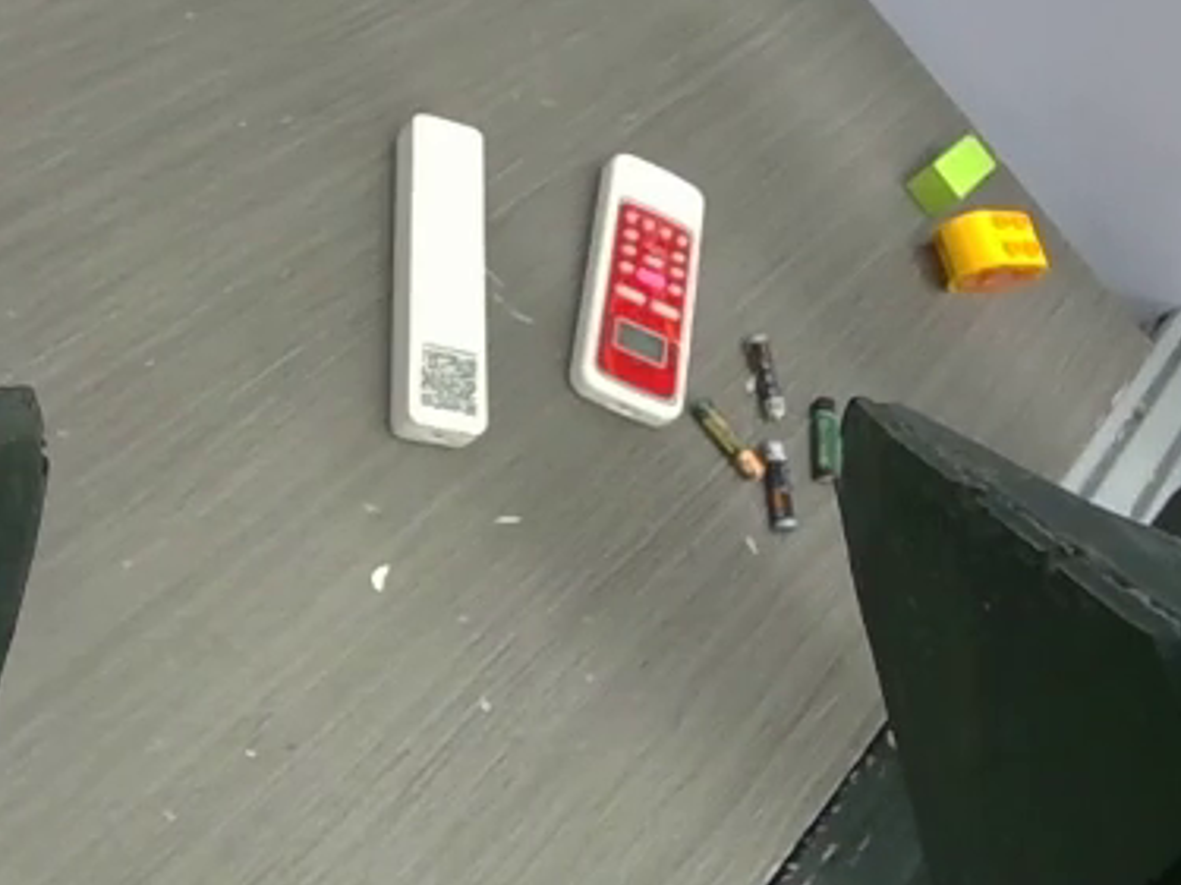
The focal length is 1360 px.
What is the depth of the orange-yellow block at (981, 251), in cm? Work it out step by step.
Physical size ≈ 5.6 cm
Edge pixels: (940, 251), (1044, 251)
Size in the image = 1044 - 940 = 104 px
Depth = focal length * physical size / size in the image = 1360 * 5.6 / 104 = 73.2 cm
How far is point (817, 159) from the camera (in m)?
0.762
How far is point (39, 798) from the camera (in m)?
0.436
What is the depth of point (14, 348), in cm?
50.0
